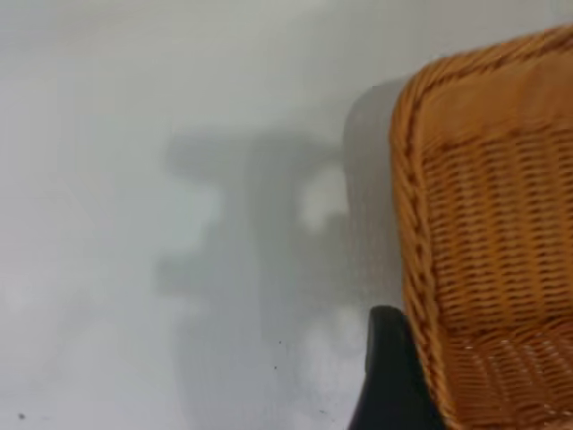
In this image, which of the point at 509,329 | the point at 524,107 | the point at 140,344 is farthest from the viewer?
the point at 140,344

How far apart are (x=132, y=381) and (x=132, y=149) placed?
151 millimetres

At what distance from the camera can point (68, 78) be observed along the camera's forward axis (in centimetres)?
34.7

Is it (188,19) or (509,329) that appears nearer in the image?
(509,329)

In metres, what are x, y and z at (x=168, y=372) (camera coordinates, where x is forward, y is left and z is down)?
(0.363, 0.081, 0.100)

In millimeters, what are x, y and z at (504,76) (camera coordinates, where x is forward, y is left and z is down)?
(283, -108, -74)

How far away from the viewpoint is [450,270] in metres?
0.36

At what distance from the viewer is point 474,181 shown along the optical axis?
35.4cm

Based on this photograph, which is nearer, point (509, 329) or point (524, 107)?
point (509, 329)

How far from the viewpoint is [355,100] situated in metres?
0.36

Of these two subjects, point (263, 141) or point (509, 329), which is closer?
point (509, 329)

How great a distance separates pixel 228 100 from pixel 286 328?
155mm

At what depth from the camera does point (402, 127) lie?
26.7 cm

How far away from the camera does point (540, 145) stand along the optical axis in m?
0.36

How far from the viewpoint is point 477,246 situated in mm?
356

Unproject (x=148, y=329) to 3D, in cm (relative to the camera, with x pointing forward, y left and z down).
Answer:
(36.0, 9.4, 7.1)

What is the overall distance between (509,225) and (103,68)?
277mm

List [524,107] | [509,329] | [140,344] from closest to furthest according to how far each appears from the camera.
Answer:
[509,329]
[524,107]
[140,344]

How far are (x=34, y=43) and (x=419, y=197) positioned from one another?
254 mm

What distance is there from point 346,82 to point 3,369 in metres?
0.29

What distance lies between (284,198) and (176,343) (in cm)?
11.9

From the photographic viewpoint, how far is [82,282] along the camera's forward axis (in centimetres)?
35.6

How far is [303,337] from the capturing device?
36.7 cm
